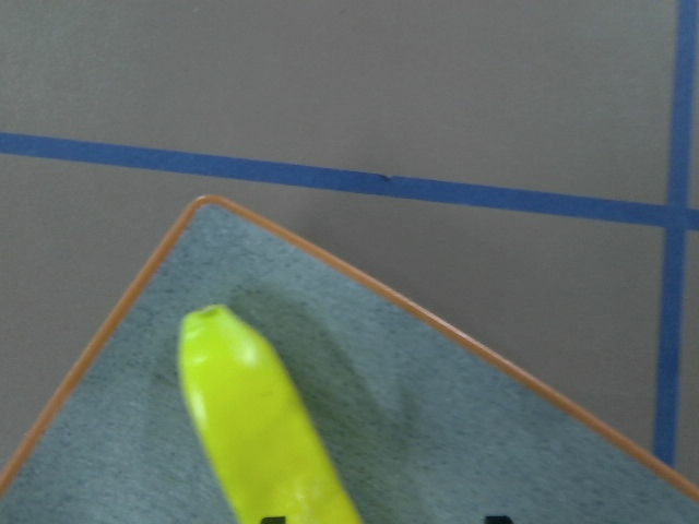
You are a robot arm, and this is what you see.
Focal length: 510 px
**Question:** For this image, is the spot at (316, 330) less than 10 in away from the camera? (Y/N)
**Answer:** Y

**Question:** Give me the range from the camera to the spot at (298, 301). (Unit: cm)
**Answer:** 17.4 cm

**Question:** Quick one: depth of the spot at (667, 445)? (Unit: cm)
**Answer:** 22.1 cm

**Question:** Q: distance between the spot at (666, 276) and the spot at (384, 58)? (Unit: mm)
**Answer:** 165 mm

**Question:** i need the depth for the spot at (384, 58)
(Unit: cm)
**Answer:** 24.3 cm

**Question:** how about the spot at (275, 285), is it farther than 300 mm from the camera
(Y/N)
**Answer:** N

